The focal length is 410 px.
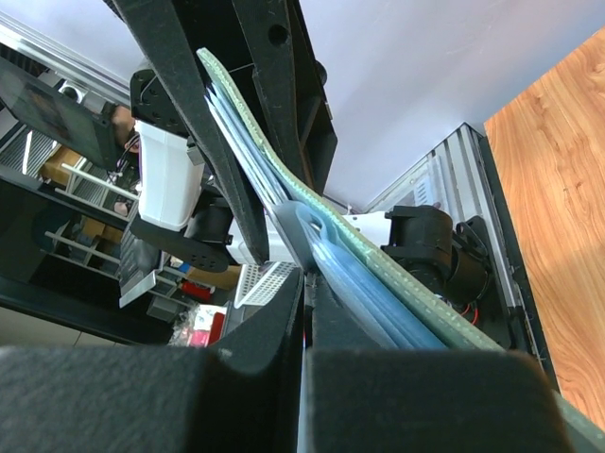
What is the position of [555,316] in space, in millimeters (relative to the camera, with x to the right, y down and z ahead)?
(259, 92, 399)

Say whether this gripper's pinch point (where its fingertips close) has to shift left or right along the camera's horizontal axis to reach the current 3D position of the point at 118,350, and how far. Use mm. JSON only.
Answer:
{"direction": "left", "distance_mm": 18}

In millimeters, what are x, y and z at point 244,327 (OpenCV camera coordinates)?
(-13, 22, 90)

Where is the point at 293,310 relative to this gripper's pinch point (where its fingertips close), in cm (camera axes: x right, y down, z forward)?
(-0.5, 0.2, -4.8)

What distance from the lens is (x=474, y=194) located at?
58.6 cm

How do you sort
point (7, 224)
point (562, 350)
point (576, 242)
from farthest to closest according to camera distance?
point (7, 224)
point (576, 242)
point (562, 350)

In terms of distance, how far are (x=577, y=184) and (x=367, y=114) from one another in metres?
0.35

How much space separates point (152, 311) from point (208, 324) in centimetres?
112.9

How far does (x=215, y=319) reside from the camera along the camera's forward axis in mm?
3745

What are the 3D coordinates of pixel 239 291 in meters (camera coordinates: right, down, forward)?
(-0.153, 0.160, 1.017)

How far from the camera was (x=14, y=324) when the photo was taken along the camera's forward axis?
368.4cm

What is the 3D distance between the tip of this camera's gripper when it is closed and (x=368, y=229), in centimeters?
32.0

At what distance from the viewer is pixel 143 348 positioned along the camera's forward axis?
0.115 feet

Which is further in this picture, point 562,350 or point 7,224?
point 7,224

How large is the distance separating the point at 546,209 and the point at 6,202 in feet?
16.23

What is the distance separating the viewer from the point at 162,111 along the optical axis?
317 millimetres

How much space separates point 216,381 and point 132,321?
455.2cm

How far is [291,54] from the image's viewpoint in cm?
15.9

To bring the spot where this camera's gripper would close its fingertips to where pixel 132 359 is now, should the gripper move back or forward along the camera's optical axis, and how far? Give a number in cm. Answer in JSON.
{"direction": "back", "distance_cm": 11.5}

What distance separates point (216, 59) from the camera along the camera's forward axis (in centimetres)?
16.1

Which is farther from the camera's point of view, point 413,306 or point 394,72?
point 394,72

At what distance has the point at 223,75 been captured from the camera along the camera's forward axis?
0.511 feet

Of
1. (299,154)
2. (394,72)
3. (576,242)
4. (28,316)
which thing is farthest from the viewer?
(28,316)

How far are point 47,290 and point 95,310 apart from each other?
43.9cm

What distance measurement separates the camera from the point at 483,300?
18.76 inches
